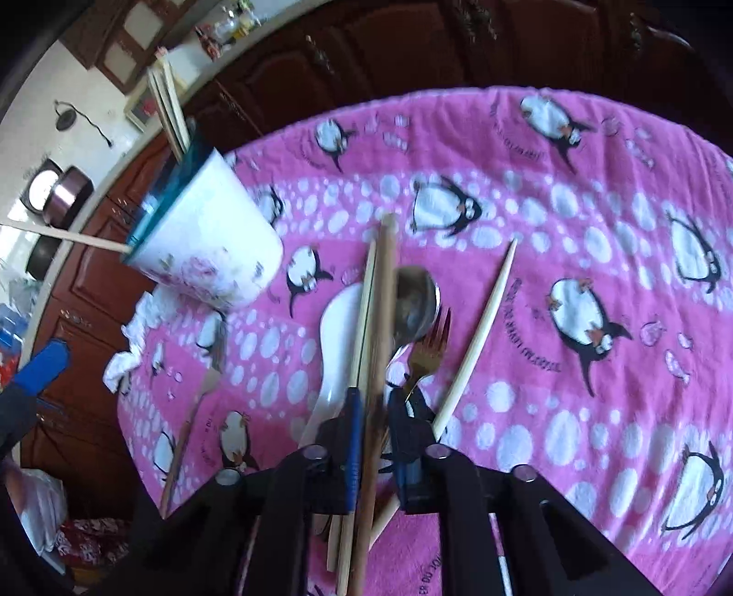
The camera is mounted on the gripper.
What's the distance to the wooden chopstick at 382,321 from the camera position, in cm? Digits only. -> 14.3
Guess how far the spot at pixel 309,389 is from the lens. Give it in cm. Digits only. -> 16.8
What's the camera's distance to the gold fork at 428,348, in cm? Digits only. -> 14.7
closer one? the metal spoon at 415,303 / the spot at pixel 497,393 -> spot at pixel 497,393
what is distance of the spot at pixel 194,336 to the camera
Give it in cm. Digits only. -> 24.9
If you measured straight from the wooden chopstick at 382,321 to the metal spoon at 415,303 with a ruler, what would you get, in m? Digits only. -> 0.019
